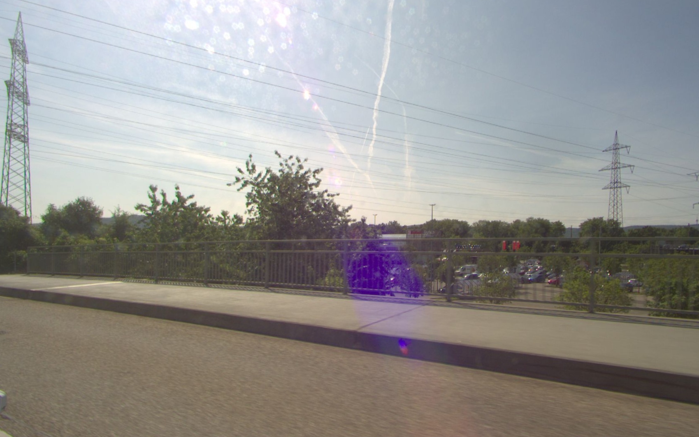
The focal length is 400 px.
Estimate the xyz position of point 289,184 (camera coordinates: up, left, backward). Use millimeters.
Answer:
(1529, 2826, -18898)

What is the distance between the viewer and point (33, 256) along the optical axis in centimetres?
1891

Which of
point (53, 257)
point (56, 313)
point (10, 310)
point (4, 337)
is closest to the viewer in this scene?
point (4, 337)

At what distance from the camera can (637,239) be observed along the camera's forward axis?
6.23 metres

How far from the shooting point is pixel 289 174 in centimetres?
1869

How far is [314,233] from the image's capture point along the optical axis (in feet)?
66.4

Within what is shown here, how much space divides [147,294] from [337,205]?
12.2 m

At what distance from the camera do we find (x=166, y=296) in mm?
9361

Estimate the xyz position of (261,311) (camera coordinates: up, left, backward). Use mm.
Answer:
(-1592, 1561, -7154)

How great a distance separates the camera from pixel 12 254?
20.6 m

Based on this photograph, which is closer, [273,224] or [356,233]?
[273,224]

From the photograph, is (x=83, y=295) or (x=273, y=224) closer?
(x=83, y=295)

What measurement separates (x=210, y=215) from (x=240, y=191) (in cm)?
344

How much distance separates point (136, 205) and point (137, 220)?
176 centimetres

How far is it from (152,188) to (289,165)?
780cm

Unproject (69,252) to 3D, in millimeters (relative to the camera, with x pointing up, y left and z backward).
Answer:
(-1331, 11479, -16906)

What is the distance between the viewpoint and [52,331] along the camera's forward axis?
698 cm

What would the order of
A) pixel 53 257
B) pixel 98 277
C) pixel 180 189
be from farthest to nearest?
pixel 180 189 > pixel 53 257 > pixel 98 277

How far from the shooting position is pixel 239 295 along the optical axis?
947 cm

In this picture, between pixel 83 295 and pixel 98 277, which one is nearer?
pixel 83 295

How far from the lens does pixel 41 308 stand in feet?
32.6

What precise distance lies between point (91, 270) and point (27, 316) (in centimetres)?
800

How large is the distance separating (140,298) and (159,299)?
0.55m
